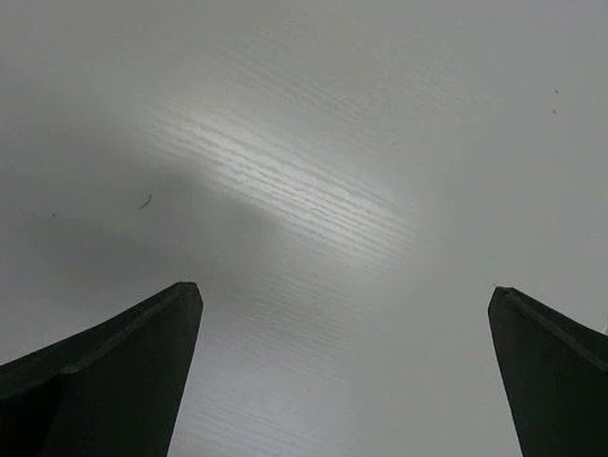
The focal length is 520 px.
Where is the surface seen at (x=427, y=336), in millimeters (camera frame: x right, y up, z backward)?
(89, -78, -364)

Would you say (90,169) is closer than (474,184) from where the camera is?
Yes

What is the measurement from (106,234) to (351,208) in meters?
0.151

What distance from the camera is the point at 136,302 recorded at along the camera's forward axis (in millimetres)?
320

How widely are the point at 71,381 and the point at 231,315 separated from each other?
25.0 centimetres

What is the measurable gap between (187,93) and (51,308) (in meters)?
0.148

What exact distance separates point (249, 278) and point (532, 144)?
0.226 m

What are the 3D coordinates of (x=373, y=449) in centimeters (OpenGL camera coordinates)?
(5.0, -15.9, -36.5)

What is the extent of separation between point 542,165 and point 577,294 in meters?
0.109

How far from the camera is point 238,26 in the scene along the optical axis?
1.027ft

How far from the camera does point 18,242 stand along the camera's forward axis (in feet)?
0.993

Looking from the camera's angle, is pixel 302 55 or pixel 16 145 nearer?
pixel 16 145

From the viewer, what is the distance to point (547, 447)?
103 millimetres

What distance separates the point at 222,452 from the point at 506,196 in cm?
26.5

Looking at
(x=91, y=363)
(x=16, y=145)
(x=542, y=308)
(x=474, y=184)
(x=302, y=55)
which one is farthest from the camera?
(x=474, y=184)

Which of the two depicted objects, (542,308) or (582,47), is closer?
(542,308)

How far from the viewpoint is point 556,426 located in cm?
9.8

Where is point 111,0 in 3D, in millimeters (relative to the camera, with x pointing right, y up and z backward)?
(-108, 129, -297)

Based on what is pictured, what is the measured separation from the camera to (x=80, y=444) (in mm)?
88

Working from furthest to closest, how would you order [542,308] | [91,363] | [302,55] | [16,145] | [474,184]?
[474,184], [302,55], [16,145], [542,308], [91,363]

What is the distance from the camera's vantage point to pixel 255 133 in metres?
0.322

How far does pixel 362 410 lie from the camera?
1.180ft

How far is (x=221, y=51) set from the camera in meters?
0.313
